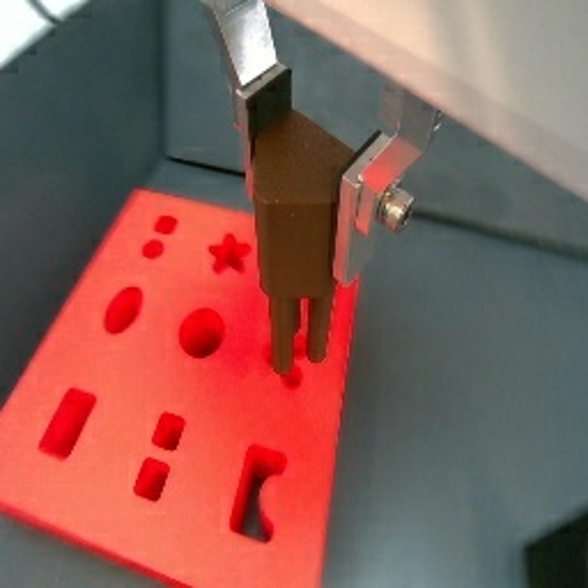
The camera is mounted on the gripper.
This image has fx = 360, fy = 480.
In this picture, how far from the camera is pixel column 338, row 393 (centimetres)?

~25.6 cm

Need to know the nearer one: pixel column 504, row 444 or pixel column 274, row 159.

pixel column 274, row 159

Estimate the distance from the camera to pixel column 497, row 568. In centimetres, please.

~24.8 cm

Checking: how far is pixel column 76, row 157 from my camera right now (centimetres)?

~35.0 cm

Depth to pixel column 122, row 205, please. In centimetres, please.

~41.0 cm

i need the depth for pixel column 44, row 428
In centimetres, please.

~24.1 cm

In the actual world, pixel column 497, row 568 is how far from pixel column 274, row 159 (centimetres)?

~26.5 cm

